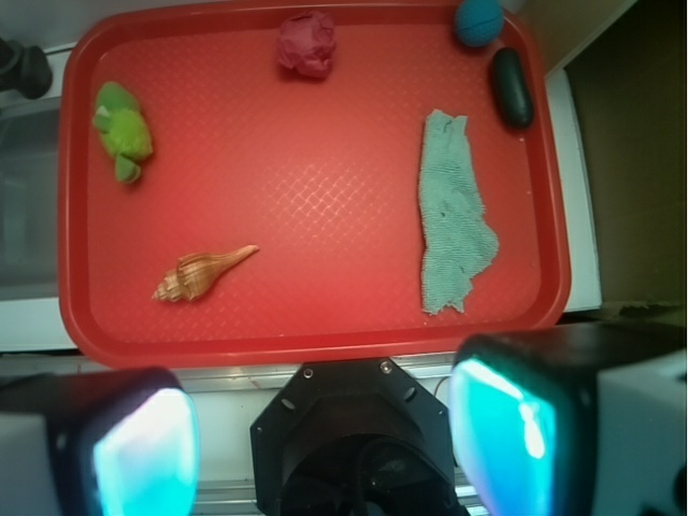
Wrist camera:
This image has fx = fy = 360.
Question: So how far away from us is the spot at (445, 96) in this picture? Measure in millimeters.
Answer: About 308mm.

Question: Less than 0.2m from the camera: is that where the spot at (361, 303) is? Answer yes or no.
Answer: No.

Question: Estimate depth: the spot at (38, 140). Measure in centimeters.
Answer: About 30.8cm.

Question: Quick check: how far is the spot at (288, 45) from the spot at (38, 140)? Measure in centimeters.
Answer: About 24.8cm.

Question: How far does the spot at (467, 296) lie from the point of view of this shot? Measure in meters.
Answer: About 0.296m.

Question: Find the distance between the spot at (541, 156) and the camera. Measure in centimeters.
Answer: About 29.6cm.

